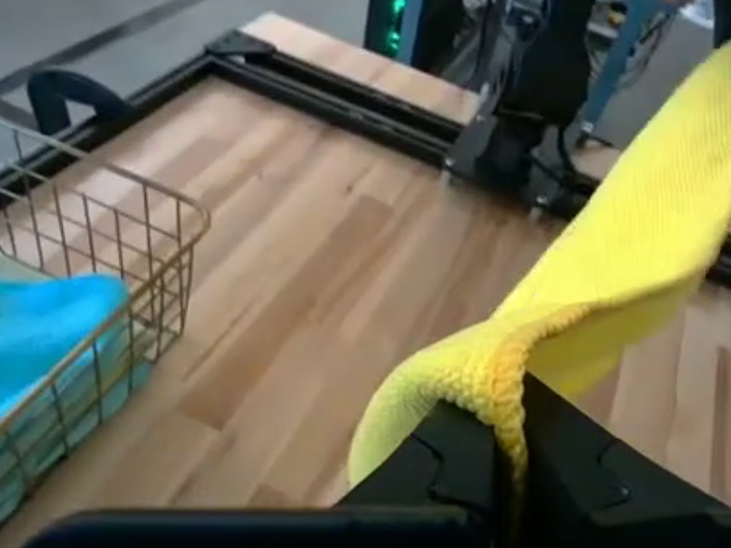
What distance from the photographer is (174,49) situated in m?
2.365

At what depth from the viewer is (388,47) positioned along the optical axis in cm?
196.1

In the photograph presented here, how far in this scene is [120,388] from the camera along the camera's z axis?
0.403m

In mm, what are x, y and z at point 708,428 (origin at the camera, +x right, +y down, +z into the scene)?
(289, 131, 454)

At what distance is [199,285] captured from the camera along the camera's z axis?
0.507 m

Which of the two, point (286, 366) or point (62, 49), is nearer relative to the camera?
point (286, 366)

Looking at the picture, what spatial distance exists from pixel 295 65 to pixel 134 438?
492mm

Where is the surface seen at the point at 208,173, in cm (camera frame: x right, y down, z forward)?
(-15.1, -9.8, 60.4)

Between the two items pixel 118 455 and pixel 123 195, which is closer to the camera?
pixel 118 455

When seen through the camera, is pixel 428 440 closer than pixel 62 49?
Yes

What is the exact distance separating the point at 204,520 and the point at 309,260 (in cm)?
50.6

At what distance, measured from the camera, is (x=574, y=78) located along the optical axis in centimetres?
52.3

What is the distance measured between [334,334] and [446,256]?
0.143 m

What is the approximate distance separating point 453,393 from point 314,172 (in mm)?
557

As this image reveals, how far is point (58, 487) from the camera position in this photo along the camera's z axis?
1.267 feet

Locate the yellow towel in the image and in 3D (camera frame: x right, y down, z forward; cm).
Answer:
[473,386], at (1.6, 1.6, 8.2)

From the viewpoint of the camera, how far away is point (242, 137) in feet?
2.133

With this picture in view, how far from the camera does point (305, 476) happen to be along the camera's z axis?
0.403 meters
